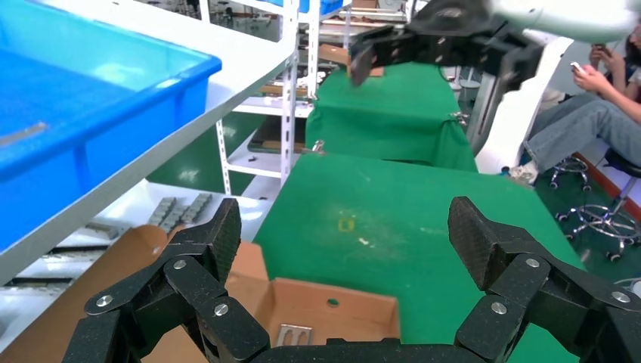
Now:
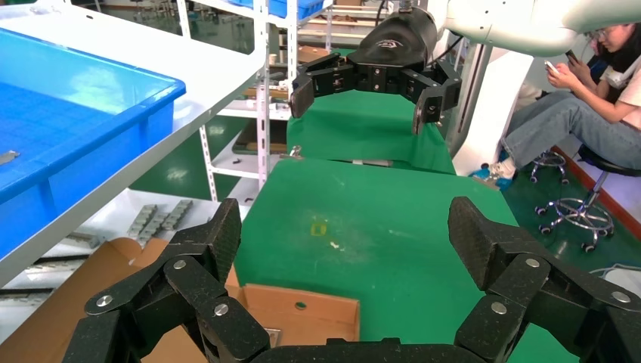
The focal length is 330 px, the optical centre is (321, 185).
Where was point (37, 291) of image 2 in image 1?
[56, 281]
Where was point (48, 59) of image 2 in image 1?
[79, 33]
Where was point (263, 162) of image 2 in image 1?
[286, 155]
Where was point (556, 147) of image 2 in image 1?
[578, 153]
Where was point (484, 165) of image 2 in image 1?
[505, 169]
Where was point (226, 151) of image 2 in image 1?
[241, 149]
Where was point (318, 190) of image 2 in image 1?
[344, 186]
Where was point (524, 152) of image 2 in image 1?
[548, 155]
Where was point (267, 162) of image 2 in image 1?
[290, 155]
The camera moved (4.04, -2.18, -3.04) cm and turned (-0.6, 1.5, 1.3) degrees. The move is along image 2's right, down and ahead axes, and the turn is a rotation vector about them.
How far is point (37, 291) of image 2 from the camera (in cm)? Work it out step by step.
In image 1: (56, 281)
Lens distortion: small
Corrected for the turn = (56, 281) rotated by (0.6, -1.5, -1.3) degrees = (45, 285)
Disparity in x = 45 - 37 = 8 px, too small to triangulate
Estimated depth ~ 64.2 cm
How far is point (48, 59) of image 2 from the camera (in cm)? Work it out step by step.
In image 1: (79, 33)
Lens distortion: small
Corrected for the turn = (79, 33) rotated by (0.6, -1.5, -1.3) degrees = (61, 31)
Disparity in y = 31 - 59 = -28 px
Pixels from centre = 31 - 185 = -154 px
Depth = (focal length * move down - pixels from centre * move ahead) / disparity = (330 * (-2.18) - (-154) * (-3.04)) / (-28) = (-719.4 - 468.16) / (-28) = -1187.56 / (-28) = 42.4 cm
